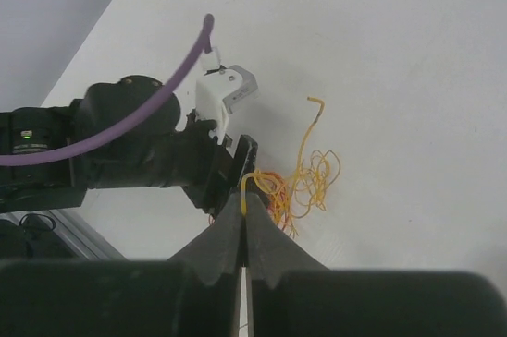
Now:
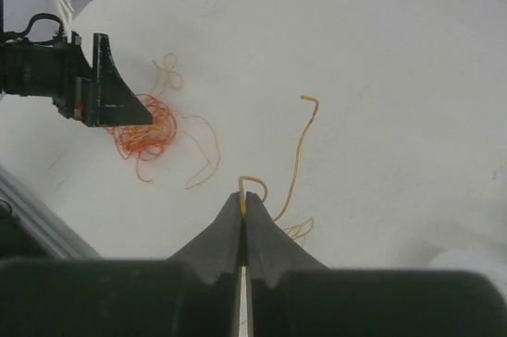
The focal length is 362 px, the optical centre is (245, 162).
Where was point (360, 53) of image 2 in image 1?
[409, 24]
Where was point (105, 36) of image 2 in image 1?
moved
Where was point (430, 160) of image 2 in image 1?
[506, 147]
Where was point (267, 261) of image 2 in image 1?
on the gripper
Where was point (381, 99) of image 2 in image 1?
[439, 77]
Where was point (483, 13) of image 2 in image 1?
out of view
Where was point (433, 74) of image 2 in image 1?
[504, 40]
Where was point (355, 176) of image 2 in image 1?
[412, 172]
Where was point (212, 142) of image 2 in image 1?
hidden
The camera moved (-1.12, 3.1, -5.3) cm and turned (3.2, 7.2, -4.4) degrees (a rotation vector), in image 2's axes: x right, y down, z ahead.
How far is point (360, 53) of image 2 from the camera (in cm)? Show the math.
Same point in image 1: (409, 24)
Lens distortion: small
Without the rotation = (409, 24) rotated by (-3.2, -7.2, 4.4) degrees = (363, 63)
Disparity in y = 63 - 53 = 10 px
Pixels from centre = 63 - 162 = -99 px
Depth = (focal length * move down - pixels from centre * move ahead) / disparity = (362 * 3.1 - (-99) * (-5.3)) / 10 = (1122.2 - 524.7) / 10 = 597.5 / 10 = 59.8 cm
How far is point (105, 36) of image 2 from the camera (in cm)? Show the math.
Same point in image 1: it moved, so can't triangulate
Depth by eye ≈ 37.9 cm
